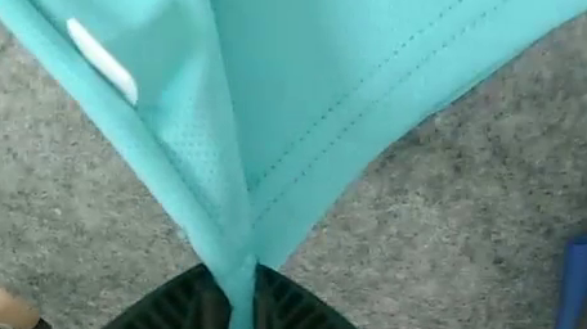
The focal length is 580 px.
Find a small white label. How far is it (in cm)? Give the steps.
Pixel: (102, 59)
Edge pixels: (66, 23), (136, 95)
Size in the image = sqrt((136 - 66)^2 + (95 - 23)^2) = 100 px
True size ≈ 2.2 cm
Depth = focal length * true size / size in the image = 580 * 2.2 / 100 = 12.8 cm
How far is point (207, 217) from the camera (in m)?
0.13
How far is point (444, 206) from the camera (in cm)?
16.8
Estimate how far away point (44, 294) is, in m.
0.20
